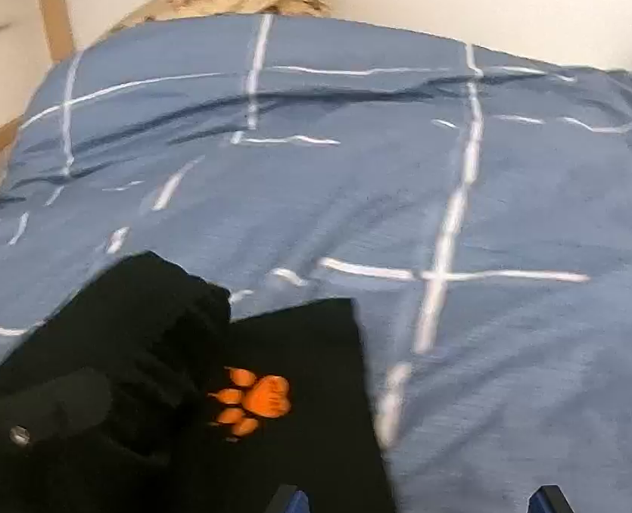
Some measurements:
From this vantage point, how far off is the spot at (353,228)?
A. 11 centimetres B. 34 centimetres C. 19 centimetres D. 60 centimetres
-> B
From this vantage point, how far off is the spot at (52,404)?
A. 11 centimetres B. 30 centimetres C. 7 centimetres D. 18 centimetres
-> A
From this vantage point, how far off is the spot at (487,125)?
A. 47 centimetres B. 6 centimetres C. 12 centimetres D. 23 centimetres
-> A
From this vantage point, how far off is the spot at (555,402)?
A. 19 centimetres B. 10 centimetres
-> A
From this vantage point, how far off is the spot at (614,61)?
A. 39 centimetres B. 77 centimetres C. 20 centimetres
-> B
